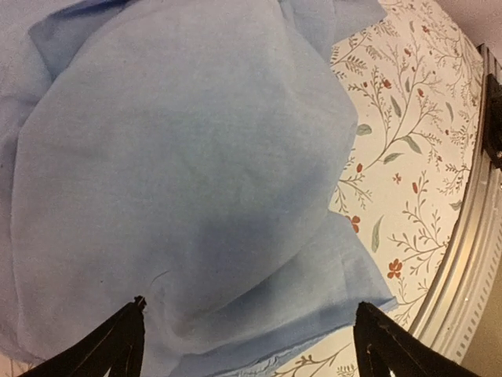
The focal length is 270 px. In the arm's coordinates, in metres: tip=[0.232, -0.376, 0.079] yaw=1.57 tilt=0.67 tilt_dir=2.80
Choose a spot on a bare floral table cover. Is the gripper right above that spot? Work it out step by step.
Bare floral table cover: pixel (410, 71)
Going straight down, the gripper lands at: (230, 298)
Gap right in the image ≈ 0.212 m
Gap up in the image ≈ 0.209 m
Image right, in the arm's axes = (cos(yaw), sin(yaw)) = (cos(1.57), sin(1.57)) = (0.001, 1.000)
Image up, in the arm's axes = (-sin(yaw), cos(yaw)) = (-1.000, 0.001)
Move = gap right × image right + gap up × image up = 0.212 × (0.001, 1.000) + 0.209 × (-1.000, 0.001) = (-0.209, 0.212) m
Target = tip + move = (0.232, -0.376) + (-0.209, 0.212) = (0.023, -0.164) m
Distance to move = √((-0.209)² + 0.212²) = 0.298 m
Lined up (within 0.02 m)? 0.298 ≥ 0.02, so no
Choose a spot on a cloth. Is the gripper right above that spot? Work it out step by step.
Cloth: pixel (178, 133)
Going straight down, the gripper lands at: (230, 298)
Gap right in the image ≈ -0.029 m
Gap up in the image ≈ 0.079 m
Image right, in the arm's axes = (cos(yaw), sin(yaw)) = (cos(1.57), sin(1.57)) = (0.001, 1.000)
Image up, in the arm's axes = (-sin(yaw), cos(yaw)) = (-1.000, 0.001)
Move = gap right × image right + gap up × image up = -0.029 × (0.001, 1.000) + 0.079 × (-1.000, 0.001) = (-0.079, -0.029) m
Target = tip + move = (0.232, -0.376) + (-0.079, -0.029) = (0.153, -0.405) m
Distance to move = √((-0.079)² + (-0.029)²) = 0.084 m
Lined up (within 0.02 m)? 0.084 ≥ 0.02, so no
